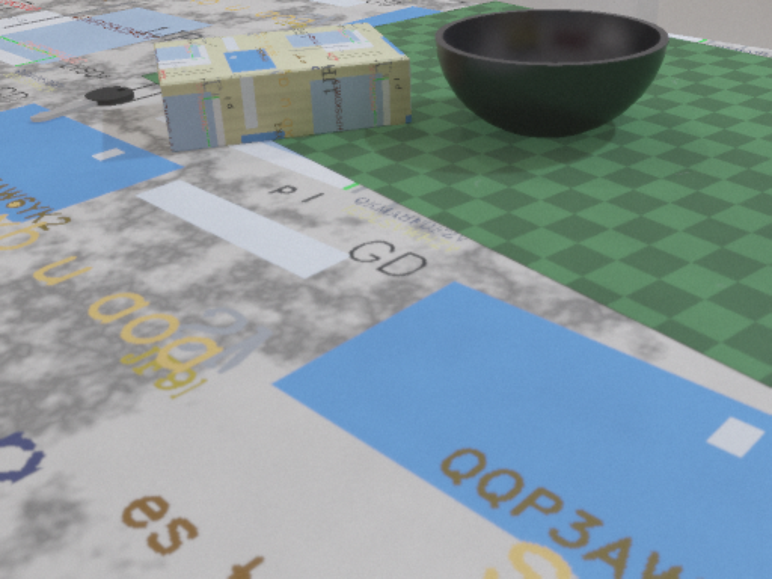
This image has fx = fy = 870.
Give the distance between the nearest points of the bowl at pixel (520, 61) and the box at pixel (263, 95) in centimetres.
1.1
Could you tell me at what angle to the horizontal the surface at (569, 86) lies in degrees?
75
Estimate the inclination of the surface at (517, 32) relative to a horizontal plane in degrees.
74
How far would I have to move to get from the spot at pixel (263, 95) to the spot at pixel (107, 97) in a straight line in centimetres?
10.0
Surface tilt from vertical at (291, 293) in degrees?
90
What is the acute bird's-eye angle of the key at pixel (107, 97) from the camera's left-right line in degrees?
50
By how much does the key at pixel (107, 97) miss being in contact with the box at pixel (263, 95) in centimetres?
1.8
